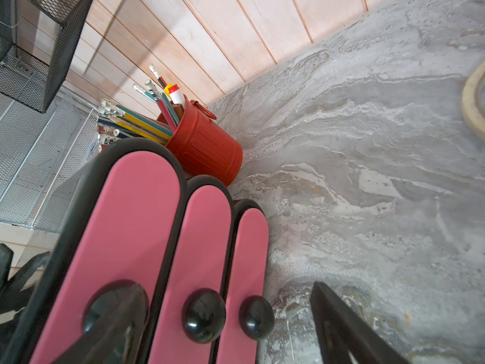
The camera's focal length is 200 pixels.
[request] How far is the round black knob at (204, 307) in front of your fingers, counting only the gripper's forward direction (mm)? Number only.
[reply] 18
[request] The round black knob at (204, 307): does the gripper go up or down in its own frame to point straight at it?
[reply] down
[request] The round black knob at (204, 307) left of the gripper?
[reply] Yes
